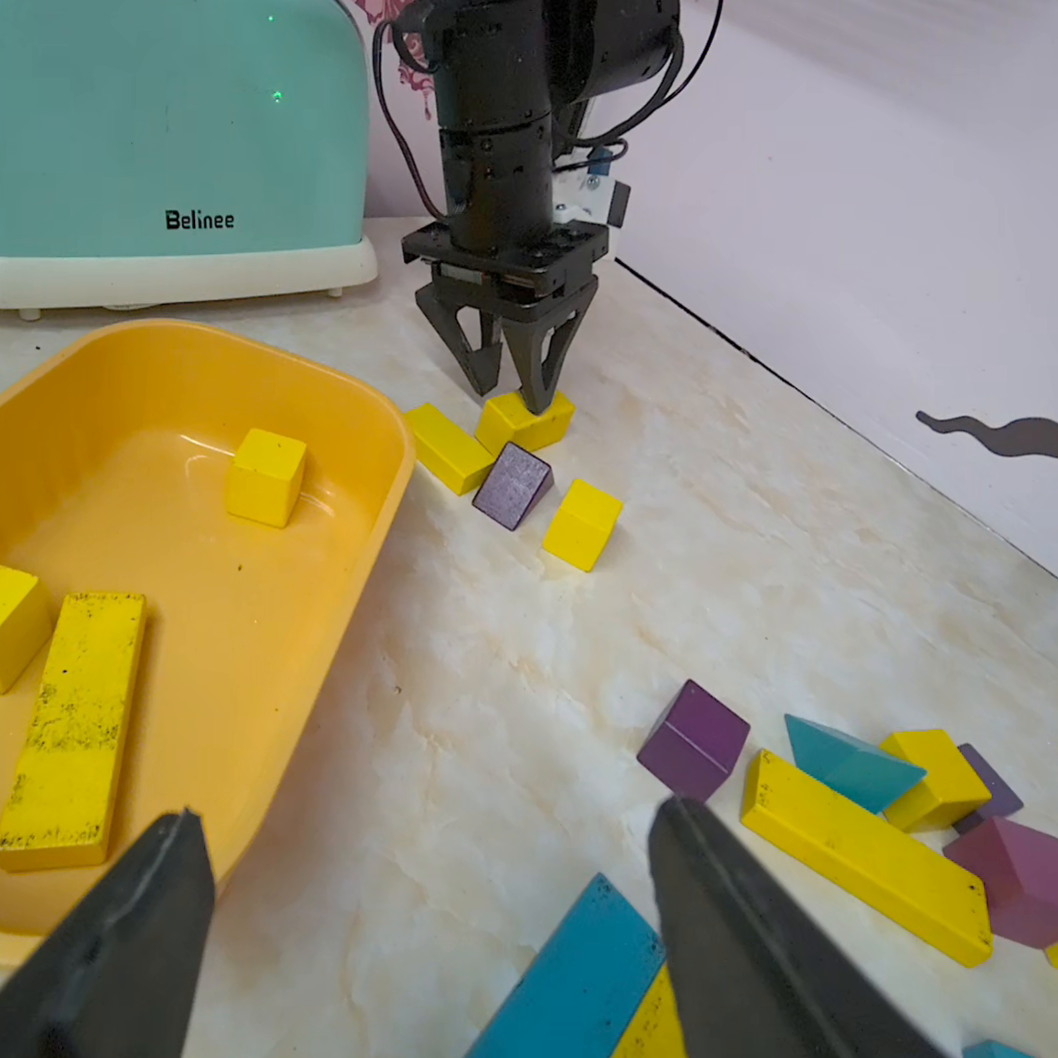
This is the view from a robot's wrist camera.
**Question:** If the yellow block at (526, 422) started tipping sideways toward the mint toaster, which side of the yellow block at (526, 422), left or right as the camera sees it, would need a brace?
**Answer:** left

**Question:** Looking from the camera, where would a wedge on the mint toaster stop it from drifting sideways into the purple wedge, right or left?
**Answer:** right

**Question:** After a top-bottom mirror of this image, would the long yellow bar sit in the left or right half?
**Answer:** right

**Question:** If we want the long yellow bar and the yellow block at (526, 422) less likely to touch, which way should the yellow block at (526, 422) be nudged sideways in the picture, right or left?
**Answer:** left

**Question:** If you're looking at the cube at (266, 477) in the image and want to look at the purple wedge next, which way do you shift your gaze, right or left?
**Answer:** right

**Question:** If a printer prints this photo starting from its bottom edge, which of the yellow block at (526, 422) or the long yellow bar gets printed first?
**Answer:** the long yellow bar

